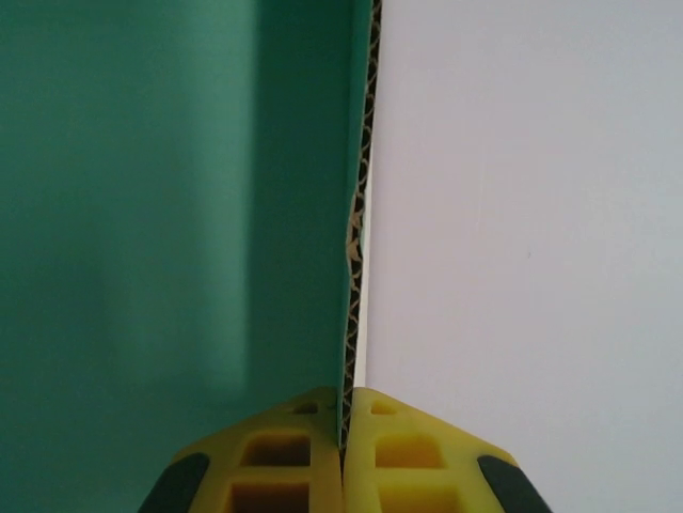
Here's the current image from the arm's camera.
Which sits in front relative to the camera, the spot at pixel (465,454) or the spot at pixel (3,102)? The spot at pixel (465,454).
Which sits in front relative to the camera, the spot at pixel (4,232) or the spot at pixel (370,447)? The spot at pixel (370,447).
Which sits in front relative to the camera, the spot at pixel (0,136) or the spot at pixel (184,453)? The spot at pixel (184,453).
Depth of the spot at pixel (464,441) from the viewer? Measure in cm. 7 centimetres.
